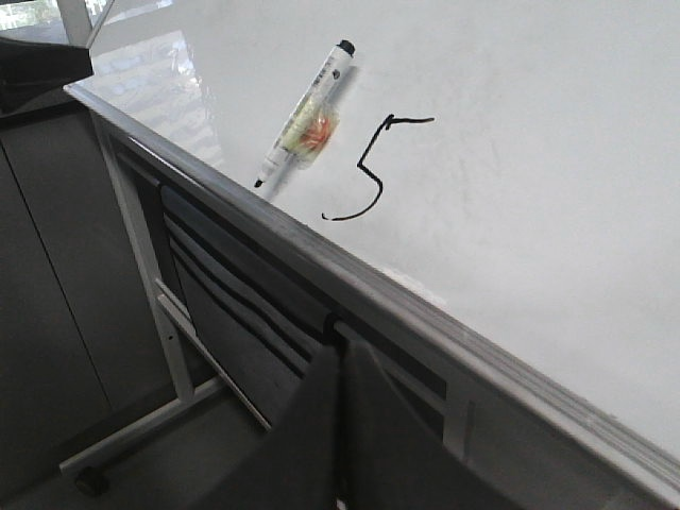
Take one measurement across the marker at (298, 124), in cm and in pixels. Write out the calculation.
True size ≈ 12.8 cm
Edges: (260, 185), (350, 43)
Size in the image = √((350 − 260)² + (185 − 43)²) = 168 px
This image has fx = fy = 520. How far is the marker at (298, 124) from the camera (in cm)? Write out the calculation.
Depth = focal length × true size ÷ size in the image = 520 × 12.8 ÷ 168 = 39.6 cm
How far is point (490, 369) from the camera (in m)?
0.276
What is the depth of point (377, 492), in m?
0.063
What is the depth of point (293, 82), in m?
0.456
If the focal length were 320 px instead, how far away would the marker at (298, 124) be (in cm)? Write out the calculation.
Depth = focal length × true size ÷ size in the image = 320 × 12.8 ÷ 168 = 24.4 cm
